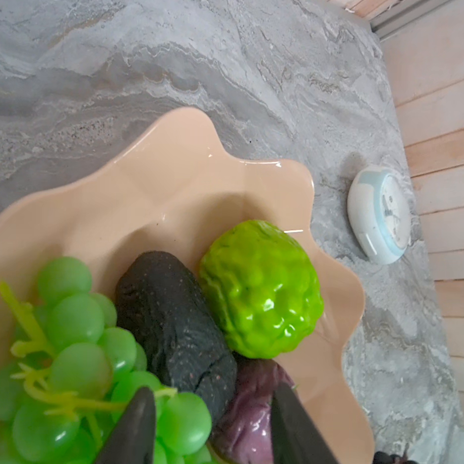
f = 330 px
One statement says the dark avocado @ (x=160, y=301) is right of the image centre; another says it is left. Which should be accepted, the second or the first?
Answer:
the second
Suppose I rotate this shot 90° clockwise to make it portrait. Will the dark avocado sit lower or higher in the frame than the bumpy lime-green ball?
Answer:
higher
